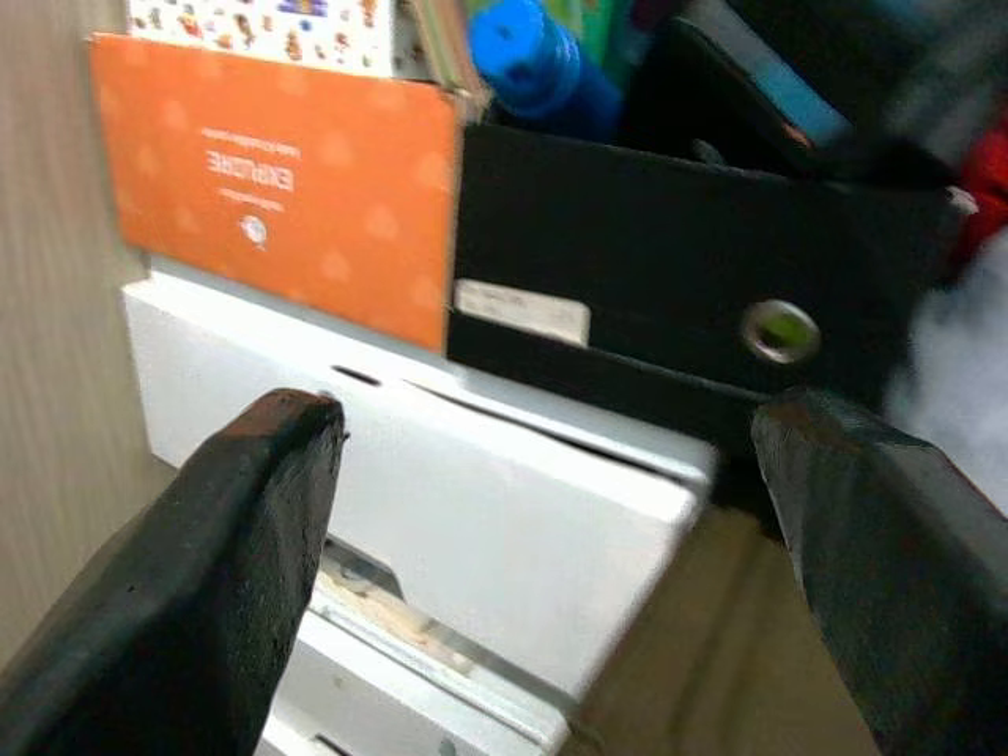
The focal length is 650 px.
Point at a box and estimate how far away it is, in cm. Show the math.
Pixel: (295, 181)
Endpoints: (253, 284), (288, 65)
Apparent size = sqrt((288 - 253)**2 + (284 - 65)**2) = 222 px
Physical size ~ 12.1 cm
Distance from the camera = focal length * physical size / apparent size = 650 * 12.1 / 222 = 35.4 cm
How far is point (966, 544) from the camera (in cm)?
6.0
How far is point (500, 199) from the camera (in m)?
0.263
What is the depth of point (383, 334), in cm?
34.3
